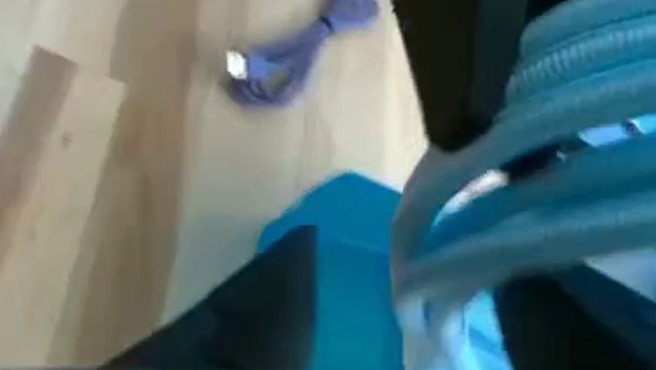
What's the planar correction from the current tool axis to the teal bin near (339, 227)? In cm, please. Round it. 2 centimetres to the left, then 9 centimetres down.
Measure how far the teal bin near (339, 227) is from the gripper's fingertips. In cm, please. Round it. Approximately 19 centimetres.
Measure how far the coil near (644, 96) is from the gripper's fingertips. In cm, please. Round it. Approximately 5 centimetres.
